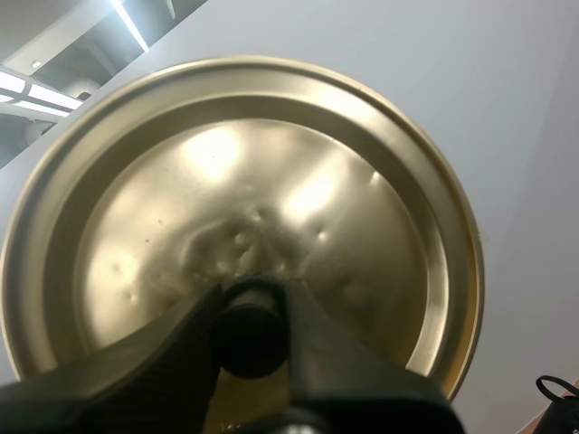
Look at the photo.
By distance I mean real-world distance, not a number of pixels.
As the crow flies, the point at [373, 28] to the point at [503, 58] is 18.4 cm.
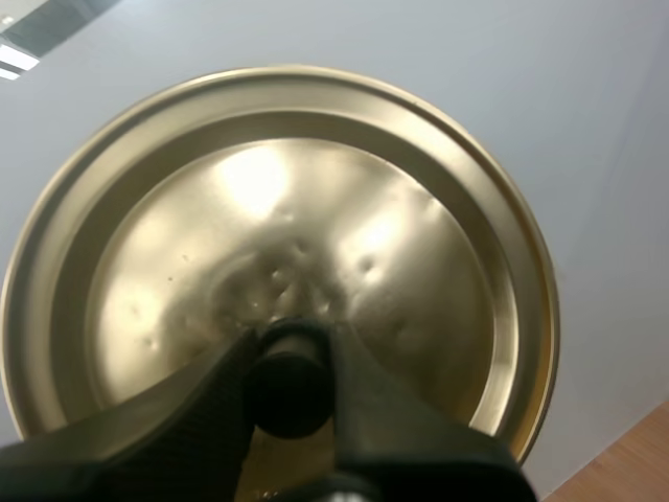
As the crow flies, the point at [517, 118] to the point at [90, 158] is 40.8 cm.
